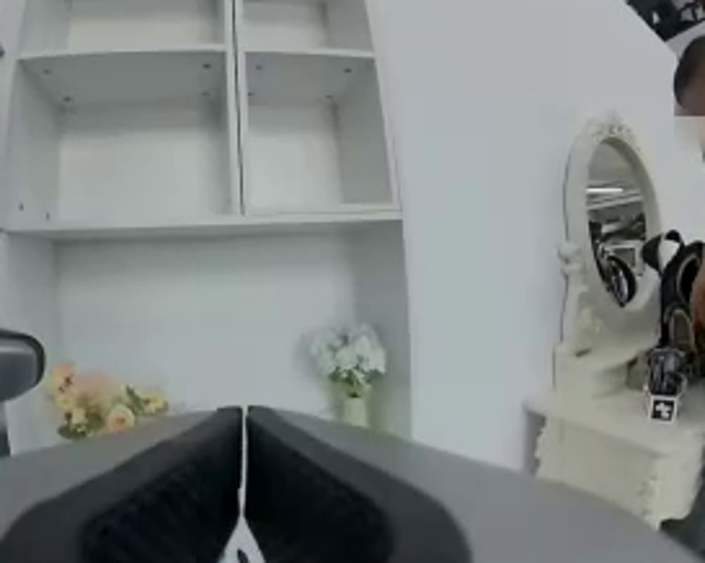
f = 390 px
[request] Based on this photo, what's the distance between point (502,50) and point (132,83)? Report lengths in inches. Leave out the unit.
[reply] 44.4
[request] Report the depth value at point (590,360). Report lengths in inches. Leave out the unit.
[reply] 46.3
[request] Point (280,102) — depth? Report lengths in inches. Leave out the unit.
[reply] 33.8
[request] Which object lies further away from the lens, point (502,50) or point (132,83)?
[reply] point (502,50)
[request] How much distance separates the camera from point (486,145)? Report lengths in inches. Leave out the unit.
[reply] 43.8
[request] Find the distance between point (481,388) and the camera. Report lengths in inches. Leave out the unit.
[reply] 44.1
